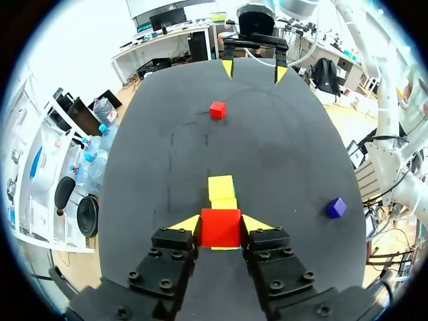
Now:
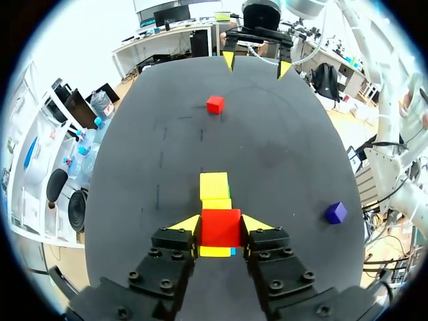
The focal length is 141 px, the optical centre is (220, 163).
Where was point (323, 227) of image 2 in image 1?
[324, 222]
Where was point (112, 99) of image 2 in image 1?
[115, 105]
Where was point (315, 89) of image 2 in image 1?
[316, 84]
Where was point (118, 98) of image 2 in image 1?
[120, 104]
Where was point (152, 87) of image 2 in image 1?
[155, 94]
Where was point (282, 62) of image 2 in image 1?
[278, 67]
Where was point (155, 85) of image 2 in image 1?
[158, 92]
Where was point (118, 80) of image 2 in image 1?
[119, 86]
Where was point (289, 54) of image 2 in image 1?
[284, 58]
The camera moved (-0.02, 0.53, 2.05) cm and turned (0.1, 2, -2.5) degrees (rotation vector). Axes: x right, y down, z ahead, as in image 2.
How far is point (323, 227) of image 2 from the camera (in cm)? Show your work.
Match in image 1: (324, 222)
Lens distortion: too large to triangulate
Estimated depth ≈ 19.8 cm
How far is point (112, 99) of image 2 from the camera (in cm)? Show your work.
Match in image 1: (115, 105)
Lens distortion: too large to triangulate
Estimated depth ≈ 144.8 cm
